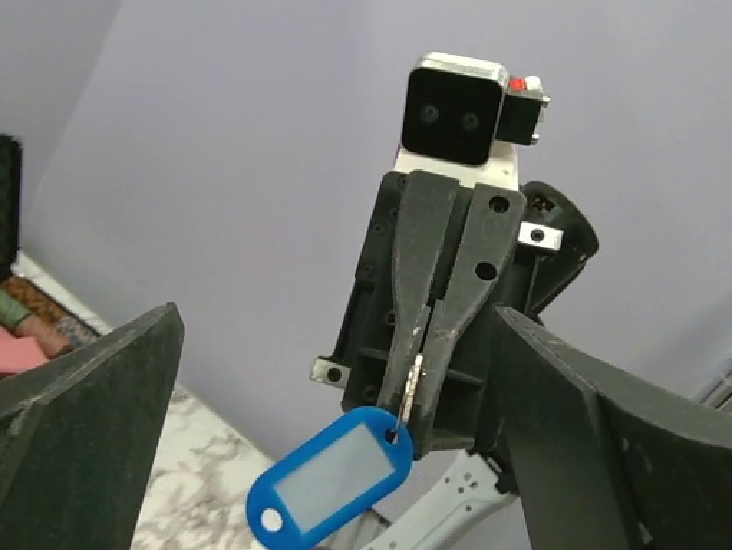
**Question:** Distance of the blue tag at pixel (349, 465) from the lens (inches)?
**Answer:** I'd say 5.4 in.

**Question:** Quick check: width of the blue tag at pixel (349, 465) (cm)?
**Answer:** I'd estimate 2.1 cm.

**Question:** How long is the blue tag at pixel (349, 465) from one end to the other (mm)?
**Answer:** I make the blue tag at pixel (349, 465) about 44 mm.

